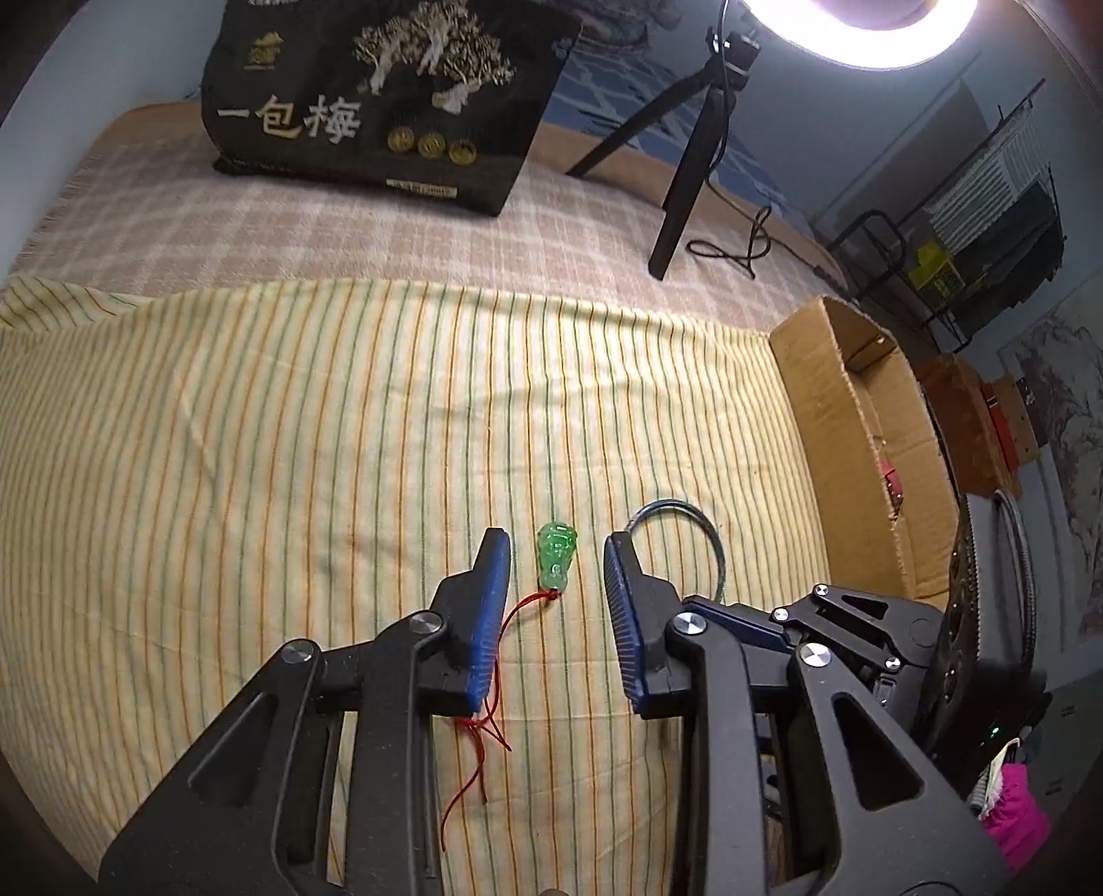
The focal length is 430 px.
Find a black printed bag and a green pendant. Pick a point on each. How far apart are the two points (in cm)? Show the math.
Black printed bag: at (387, 97), depth ≈ 17.5 cm
Green pendant: at (557, 562), depth ≈ 17.4 cm
Gap in the image plane ≈ 27.0 cm
Depth gap = 17.5 - 17.4 = 0.1 cm
Straight-line distance = √(gap in the image plane² + depth gap²) = √(27.0² + 0.1²) = 27.0 cm
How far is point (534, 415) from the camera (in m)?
0.201
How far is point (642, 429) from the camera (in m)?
0.224
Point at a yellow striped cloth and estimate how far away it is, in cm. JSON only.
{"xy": [276, 449], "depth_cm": 14.8}
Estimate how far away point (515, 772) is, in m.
0.130
